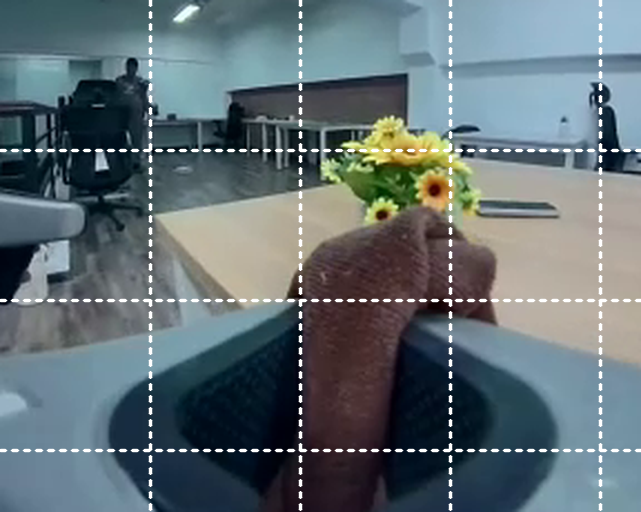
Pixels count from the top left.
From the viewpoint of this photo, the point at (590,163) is 234 centimeters away.
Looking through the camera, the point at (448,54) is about 302 centimeters away.
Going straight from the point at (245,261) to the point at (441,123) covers 358 centimeters.
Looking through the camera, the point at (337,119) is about 473 centimeters away.
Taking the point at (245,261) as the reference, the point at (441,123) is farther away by 293 centimeters.
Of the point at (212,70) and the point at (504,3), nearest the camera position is the point at (504,3).
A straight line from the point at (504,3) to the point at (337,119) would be 289 centimeters long.
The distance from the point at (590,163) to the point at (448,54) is 188 centimeters.
